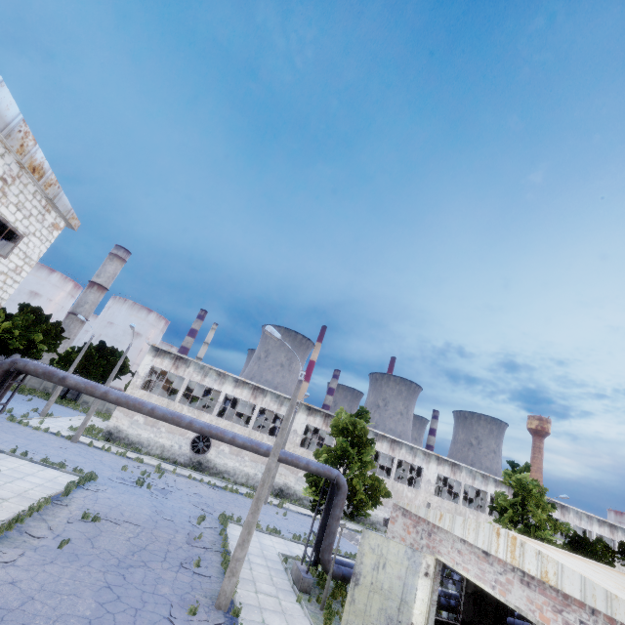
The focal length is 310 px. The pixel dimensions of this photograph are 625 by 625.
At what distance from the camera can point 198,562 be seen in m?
13.4

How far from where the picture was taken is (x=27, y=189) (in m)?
10.8

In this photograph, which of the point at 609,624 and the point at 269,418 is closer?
the point at 609,624

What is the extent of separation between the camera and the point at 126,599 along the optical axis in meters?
9.91

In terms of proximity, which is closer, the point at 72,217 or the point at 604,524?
the point at 72,217

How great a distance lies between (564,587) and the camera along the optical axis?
764cm

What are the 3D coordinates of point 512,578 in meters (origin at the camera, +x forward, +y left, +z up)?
(9.02, -5.77, -7.68)

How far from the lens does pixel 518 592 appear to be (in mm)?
8750

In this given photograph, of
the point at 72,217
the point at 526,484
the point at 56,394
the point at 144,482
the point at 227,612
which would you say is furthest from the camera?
the point at 56,394

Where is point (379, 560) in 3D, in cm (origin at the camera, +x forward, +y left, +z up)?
(1166, -250, -923)

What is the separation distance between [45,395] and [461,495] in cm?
5588

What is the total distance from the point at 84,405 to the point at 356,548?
141ft

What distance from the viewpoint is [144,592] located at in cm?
1054

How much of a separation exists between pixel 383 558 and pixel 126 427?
93.0 feet

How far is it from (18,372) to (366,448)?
1901 centimetres

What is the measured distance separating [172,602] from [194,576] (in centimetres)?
239

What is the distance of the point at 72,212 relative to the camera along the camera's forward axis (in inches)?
509

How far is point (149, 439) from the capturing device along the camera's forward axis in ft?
102

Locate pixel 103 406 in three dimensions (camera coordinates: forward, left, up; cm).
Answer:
(4675, 3134, -1410)

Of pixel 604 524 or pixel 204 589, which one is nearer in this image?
pixel 204 589

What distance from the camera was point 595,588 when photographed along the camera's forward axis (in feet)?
23.4

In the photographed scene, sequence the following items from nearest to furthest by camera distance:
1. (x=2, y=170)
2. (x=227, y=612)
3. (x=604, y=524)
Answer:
(x=2, y=170) → (x=227, y=612) → (x=604, y=524)

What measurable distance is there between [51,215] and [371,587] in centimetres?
1861
